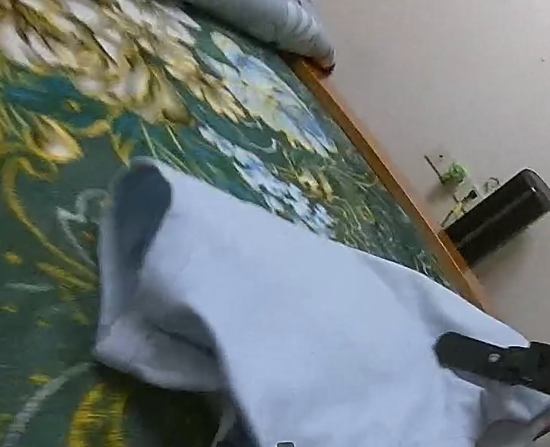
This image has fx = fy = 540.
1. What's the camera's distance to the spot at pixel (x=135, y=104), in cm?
32.6 centimeters
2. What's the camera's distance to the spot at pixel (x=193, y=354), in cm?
16.5 centimeters
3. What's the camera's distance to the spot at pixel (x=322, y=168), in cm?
52.9 centimeters
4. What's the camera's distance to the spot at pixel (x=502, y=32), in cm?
169.9 centimeters
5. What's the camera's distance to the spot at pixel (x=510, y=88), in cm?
167.8 centimeters
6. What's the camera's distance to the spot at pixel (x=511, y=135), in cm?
166.8 centimeters
